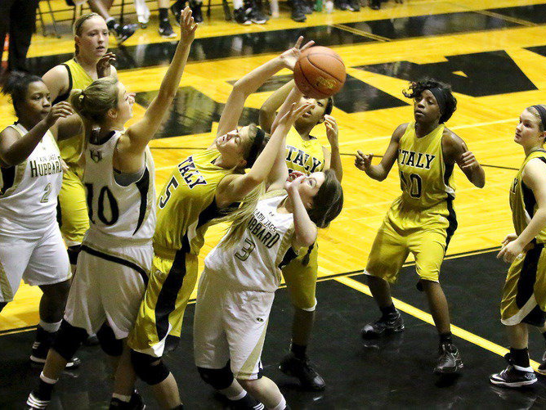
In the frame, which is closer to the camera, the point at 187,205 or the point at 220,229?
the point at 187,205

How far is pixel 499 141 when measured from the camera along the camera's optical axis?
62.0 feet

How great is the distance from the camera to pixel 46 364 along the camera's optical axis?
29.7 feet

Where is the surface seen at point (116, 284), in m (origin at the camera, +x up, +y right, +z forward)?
(-0.37, -0.72, 8.71)

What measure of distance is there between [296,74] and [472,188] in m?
6.87

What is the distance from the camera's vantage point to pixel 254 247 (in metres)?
8.75

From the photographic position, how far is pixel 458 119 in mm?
20427

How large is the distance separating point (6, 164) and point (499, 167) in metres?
8.72

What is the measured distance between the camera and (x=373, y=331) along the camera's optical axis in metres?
11.4

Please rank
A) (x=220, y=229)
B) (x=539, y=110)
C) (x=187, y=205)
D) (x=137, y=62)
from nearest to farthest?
(x=187, y=205) → (x=539, y=110) → (x=220, y=229) → (x=137, y=62)

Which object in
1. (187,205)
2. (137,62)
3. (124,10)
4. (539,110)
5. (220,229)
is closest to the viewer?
(187,205)

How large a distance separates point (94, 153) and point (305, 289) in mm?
2008

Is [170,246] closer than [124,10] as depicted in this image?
Yes

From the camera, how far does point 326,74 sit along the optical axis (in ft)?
32.3

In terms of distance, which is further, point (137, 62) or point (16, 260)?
point (137, 62)

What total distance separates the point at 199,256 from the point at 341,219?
1.73m

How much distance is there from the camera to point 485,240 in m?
14.4

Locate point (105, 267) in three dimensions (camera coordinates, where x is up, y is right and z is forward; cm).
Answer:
(-29, -77, 870)

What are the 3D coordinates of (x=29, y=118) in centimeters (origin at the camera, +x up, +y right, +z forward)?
(44, -125, 964)

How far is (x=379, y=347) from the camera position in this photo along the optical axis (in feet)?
36.7

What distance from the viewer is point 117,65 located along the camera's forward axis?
2395 cm

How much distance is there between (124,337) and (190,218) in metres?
0.65

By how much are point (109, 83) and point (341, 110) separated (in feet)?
41.4
